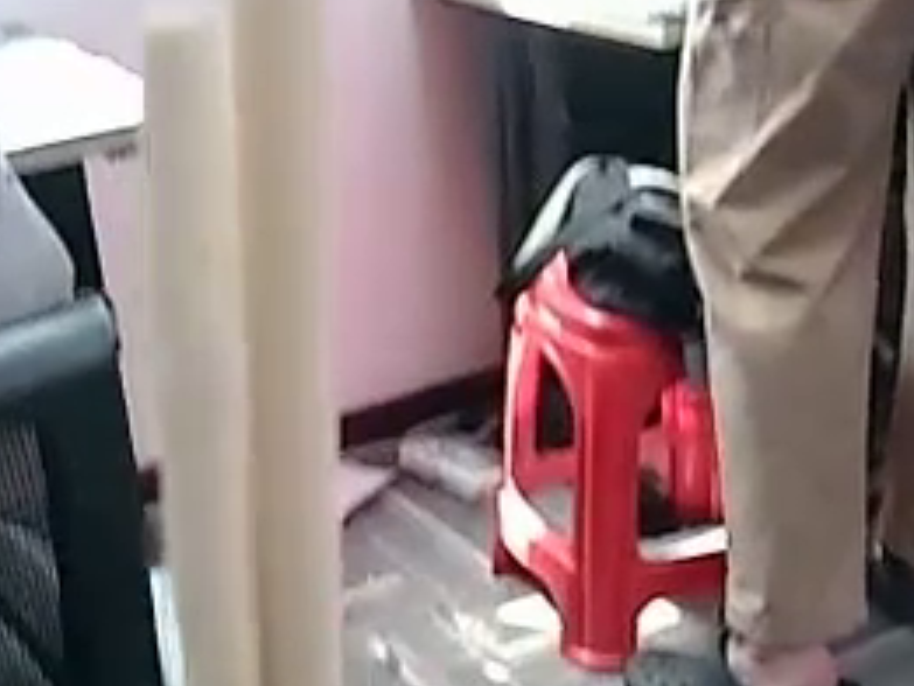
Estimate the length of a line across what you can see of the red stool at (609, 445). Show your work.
Real size ≈ 41.9 cm
Opposite edges: (609, 313), (609, 670)
Size in the image = 670 − 313 = 357 px
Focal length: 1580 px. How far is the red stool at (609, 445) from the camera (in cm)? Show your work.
Distance from the camera = focal length × real size ÷ size in the image = 1580 × 41.9 ÷ 357 = 185.4 cm
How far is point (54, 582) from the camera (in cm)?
57.8
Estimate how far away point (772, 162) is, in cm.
137.8
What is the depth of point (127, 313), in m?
2.193
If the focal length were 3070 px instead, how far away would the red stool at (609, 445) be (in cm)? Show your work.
Distance from the camera = focal length × real size ÷ size in the image = 3070 × 41.9 ÷ 357 = 360.3 cm
